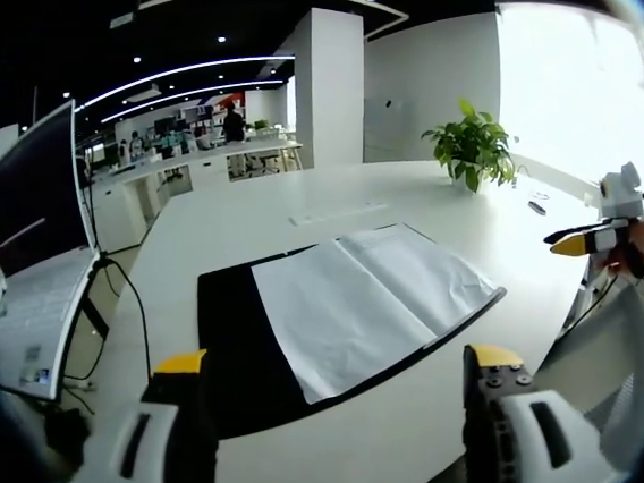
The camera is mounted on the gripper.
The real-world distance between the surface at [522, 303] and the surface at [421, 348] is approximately 23.4 centimetres.
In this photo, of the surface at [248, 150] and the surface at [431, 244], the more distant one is the surface at [248, 150].
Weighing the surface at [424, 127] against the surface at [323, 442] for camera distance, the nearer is the surface at [323, 442].
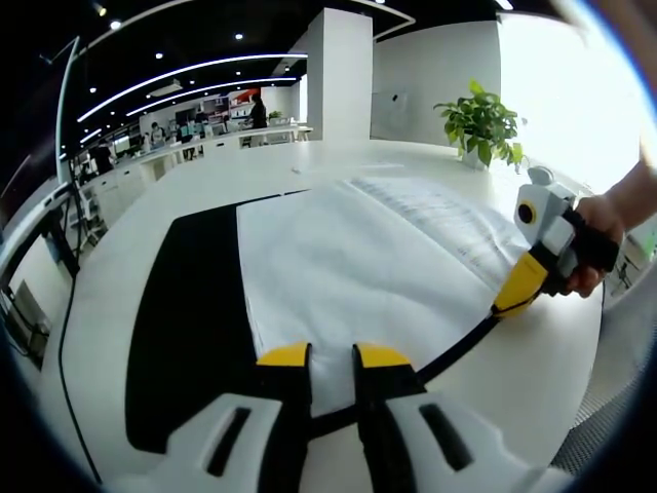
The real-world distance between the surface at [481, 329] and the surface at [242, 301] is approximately 18.6 centimetres.
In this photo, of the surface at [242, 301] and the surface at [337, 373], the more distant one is the surface at [242, 301].
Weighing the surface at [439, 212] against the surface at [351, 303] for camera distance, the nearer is the surface at [351, 303].
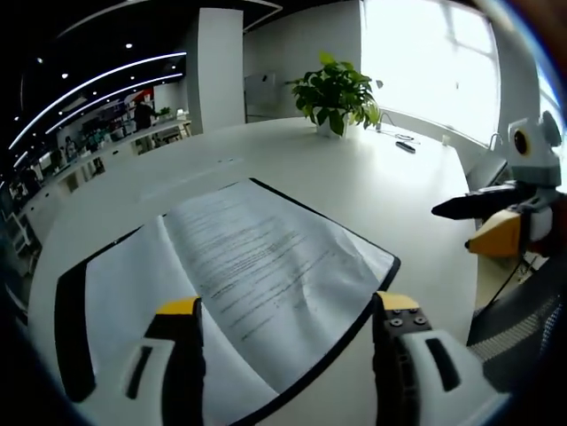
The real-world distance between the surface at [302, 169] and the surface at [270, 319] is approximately 35.1 centimetres.
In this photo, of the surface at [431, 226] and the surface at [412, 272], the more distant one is the surface at [431, 226].
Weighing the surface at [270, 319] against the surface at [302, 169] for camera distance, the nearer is the surface at [270, 319].
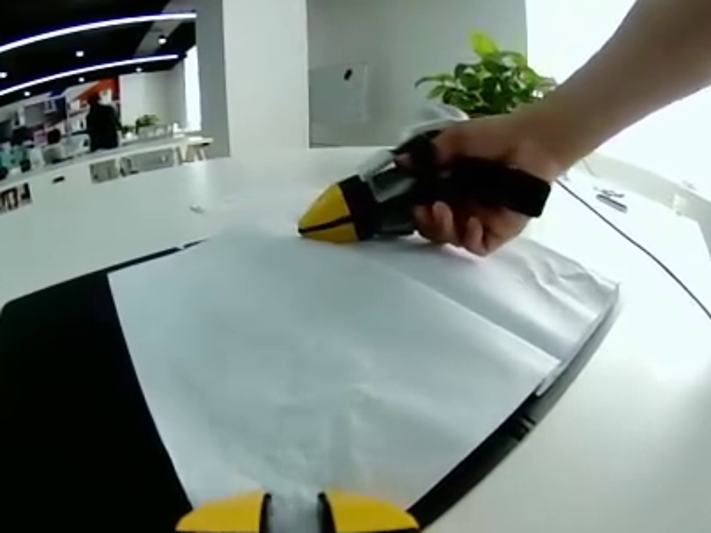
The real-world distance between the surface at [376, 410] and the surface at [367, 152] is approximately 105.4 centimetres.
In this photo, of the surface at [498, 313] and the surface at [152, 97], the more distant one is the surface at [152, 97].
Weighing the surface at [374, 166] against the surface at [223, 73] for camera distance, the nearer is the surface at [374, 166].
